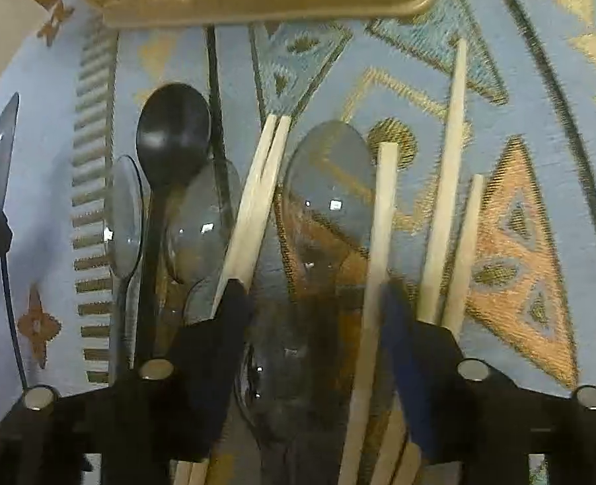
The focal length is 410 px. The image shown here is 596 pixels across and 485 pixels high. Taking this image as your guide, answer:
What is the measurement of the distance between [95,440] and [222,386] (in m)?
0.031

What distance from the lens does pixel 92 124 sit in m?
0.188

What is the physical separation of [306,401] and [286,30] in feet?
0.483

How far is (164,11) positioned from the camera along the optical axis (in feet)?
0.543

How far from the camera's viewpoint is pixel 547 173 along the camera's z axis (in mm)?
119

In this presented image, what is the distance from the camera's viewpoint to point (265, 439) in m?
0.140

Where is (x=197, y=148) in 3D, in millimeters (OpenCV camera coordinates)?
(-39, -36, 151)

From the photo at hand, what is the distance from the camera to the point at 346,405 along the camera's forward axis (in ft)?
0.434

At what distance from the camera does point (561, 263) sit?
0.115 m

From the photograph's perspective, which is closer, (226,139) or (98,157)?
(226,139)

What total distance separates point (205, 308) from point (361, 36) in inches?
4.83

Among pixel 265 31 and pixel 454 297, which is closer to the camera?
pixel 454 297

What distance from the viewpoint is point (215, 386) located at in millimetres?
83

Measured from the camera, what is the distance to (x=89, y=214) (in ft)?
0.591

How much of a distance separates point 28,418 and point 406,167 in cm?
13.1

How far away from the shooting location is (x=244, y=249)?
0.148 metres

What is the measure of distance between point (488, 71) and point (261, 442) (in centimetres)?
16.1

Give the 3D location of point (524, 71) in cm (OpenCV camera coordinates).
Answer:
(8.3, -6.1, 12.3)

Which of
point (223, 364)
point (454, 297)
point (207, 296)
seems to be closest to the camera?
point (223, 364)

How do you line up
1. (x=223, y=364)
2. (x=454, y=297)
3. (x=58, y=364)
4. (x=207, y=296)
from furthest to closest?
(x=58, y=364), (x=207, y=296), (x=454, y=297), (x=223, y=364)

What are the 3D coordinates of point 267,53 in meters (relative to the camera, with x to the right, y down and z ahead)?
(-0.013, -0.079, 0.158)

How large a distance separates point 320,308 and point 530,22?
0.446ft

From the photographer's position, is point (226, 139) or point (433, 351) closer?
point (433, 351)
